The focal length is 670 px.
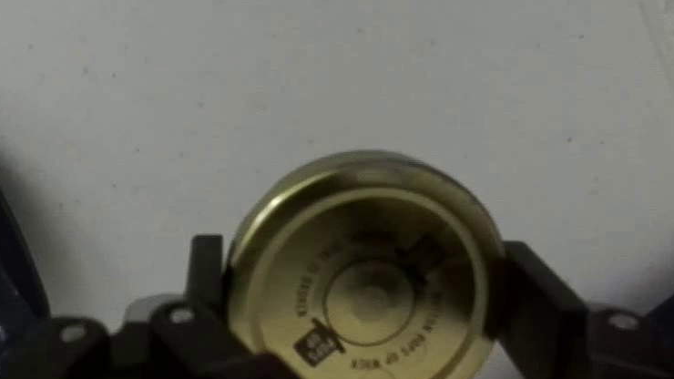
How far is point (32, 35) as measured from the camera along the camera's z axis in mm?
200

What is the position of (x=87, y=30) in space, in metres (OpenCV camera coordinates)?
(-0.079, -0.051, 0.204)

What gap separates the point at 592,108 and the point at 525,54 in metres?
0.03

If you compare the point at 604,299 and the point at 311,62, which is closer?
the point at 311,62

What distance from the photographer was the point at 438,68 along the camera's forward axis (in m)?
0.23

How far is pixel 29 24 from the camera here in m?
0.20

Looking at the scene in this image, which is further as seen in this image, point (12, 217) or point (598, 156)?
point (598, 156)

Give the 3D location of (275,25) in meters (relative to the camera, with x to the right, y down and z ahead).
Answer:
(-0.020, -0.053, 0.217)

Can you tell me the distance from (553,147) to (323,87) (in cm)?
8.5

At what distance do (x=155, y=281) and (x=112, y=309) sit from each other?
0.060ft

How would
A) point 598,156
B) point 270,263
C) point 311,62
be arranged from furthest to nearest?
1. point 598,156
2. point 311,62
3. point 270,263

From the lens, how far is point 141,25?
0.21 m

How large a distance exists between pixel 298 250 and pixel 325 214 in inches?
0.41

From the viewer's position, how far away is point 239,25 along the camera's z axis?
0.21 m

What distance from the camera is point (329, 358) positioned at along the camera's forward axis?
159 mm

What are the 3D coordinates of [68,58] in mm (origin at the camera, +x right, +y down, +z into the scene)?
(-85, -42, 204)

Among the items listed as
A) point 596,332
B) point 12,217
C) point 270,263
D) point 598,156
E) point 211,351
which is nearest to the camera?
point 211,351

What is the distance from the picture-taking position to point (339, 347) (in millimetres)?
159

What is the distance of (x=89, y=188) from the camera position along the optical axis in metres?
0.21

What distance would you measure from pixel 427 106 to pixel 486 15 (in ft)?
0.11

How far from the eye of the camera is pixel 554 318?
0.14 meters

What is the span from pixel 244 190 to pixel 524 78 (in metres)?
0.10
